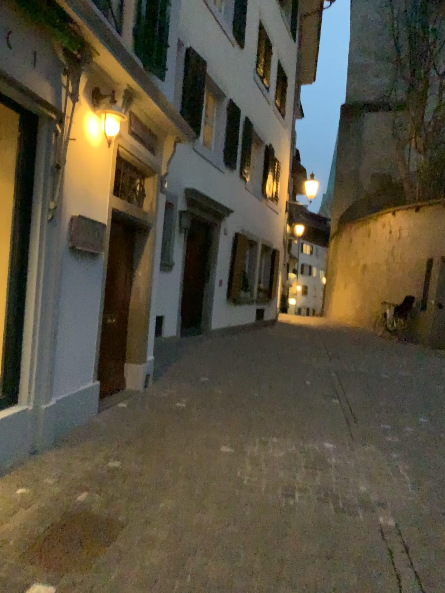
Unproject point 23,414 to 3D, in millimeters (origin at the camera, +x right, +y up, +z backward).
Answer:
(-1361, -855, -3398)

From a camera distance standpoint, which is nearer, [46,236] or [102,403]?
[46,236]

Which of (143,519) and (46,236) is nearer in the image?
(143,519)

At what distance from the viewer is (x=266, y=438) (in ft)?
14.0

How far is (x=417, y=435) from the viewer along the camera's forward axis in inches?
182

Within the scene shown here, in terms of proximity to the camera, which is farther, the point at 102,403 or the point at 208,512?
the point at 102,403

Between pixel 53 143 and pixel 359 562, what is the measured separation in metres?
3.21

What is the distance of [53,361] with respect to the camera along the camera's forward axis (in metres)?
3.71

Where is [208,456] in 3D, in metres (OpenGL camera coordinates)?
(-0.10, -1.25, -3.71)

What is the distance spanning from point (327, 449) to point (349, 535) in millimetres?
1391

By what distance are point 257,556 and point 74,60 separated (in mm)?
3352

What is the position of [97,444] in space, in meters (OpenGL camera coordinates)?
(-0.93, -1.16, -3.70)

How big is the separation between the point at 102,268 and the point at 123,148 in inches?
43.6

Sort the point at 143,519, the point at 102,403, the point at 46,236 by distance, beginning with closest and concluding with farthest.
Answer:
the point at 143,519, the point at 46,236, the point at 102,403

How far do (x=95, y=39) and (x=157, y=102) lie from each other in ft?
4.40

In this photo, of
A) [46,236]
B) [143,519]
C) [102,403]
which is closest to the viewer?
[143,519]

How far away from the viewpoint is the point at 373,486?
136 inches

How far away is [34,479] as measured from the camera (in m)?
3.04

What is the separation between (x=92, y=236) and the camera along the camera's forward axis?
4133 mm

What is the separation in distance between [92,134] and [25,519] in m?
2.82

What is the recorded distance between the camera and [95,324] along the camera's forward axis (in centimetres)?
447

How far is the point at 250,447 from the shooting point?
4.00 meters

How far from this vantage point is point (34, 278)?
3.47 meters
